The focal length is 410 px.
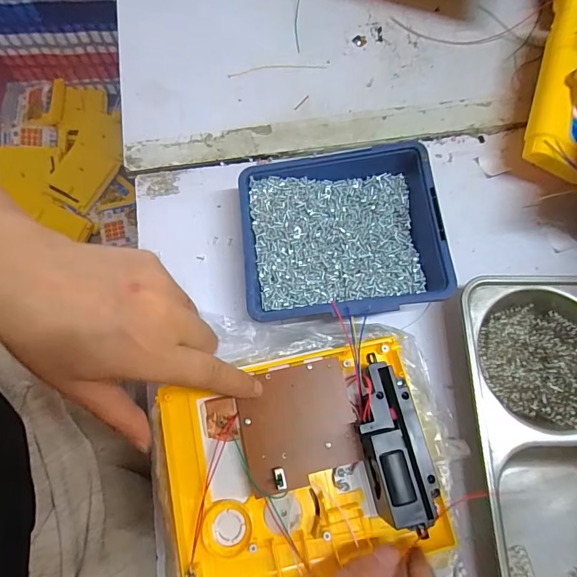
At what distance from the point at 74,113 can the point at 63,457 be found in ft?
3.396

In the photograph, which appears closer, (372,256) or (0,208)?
(0,208)

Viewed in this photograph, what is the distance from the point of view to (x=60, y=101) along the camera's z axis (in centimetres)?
109.8

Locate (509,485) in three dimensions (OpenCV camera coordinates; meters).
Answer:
(0.156, 0.139, 0.288)

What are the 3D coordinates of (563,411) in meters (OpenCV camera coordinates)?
(0.192, 0.086, 0.284)

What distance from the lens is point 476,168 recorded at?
0.368m

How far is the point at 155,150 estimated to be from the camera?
1.190 ft

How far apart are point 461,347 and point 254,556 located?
20.7cm

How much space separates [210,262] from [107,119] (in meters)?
0.968

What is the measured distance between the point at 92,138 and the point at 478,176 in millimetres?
1034

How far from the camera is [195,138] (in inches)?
14.44

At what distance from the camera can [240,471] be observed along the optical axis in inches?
10.51

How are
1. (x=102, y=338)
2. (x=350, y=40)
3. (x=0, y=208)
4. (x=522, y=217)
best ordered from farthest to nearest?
(x=350, y=40)
(x=522, y=217)
(x=0, y=208)
(x=102, y=338)

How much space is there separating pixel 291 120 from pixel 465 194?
0.170 metres

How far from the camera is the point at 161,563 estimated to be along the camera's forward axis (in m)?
0.276

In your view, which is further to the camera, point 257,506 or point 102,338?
point 257,506

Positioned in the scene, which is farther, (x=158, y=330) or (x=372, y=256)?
(x=372, y=256)

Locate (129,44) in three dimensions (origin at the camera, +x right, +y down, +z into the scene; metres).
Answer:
(-0.155, -0.238, 0.398)

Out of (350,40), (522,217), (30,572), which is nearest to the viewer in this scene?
(30,572)

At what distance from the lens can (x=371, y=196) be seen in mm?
315

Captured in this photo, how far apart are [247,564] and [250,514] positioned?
0.089 ft

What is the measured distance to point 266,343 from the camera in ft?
0.933

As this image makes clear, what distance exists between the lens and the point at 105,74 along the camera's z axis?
1.097 meters
